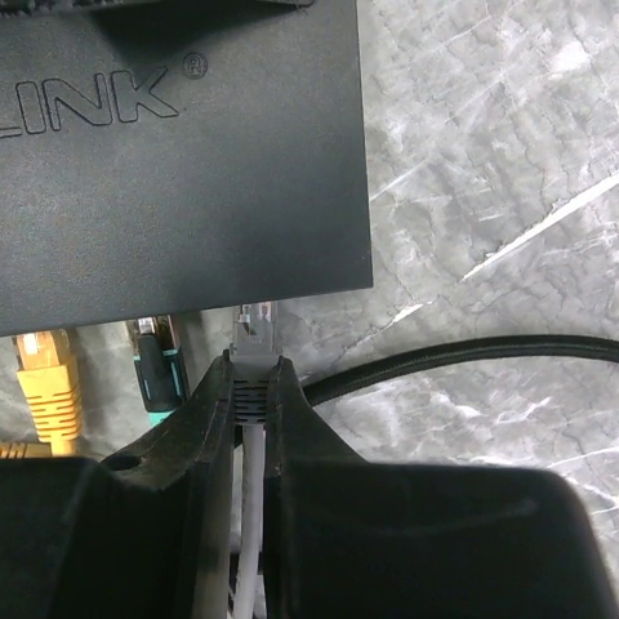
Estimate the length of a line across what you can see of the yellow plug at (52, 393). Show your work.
Actual size ≈ 1.3 cm
Opposite edges: (26, 397), (79, 390)
Size in pixels = √((79 - 26)² + (397 - 390)²) = 53 px
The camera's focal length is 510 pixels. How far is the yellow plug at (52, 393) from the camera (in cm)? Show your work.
Distance from the camera = focal length × actual size / size in pixels = 510 × 1.3 / 53 = 12.5 cm
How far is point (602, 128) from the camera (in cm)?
14.2
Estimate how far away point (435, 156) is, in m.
0.140
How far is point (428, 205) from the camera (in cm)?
14.4
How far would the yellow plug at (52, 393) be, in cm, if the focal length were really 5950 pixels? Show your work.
Distance from the camera = focal length × actual size / size in pixels = 5950 × 1.3 / 53 = 145.9 cm
